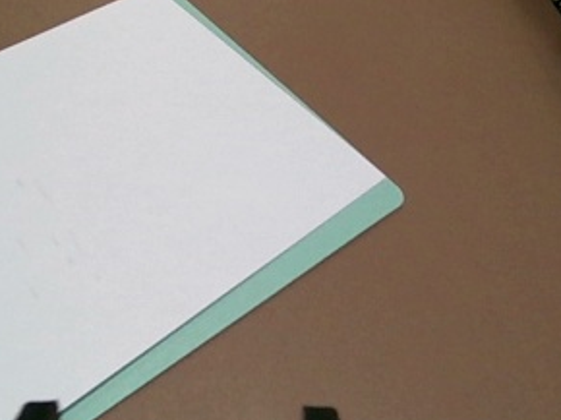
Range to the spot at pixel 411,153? Approx. 17 inches
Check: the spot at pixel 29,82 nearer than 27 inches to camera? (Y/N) Y
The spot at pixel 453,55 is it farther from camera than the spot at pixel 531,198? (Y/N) Y
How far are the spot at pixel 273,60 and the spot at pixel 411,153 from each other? Approx. 4 inches
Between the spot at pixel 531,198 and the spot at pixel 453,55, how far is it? Approx. 5 inches
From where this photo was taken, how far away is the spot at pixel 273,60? Approx. 19 inches
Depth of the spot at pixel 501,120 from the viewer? Approx. 18 inches
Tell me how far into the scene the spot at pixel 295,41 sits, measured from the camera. Approx. 19 inches
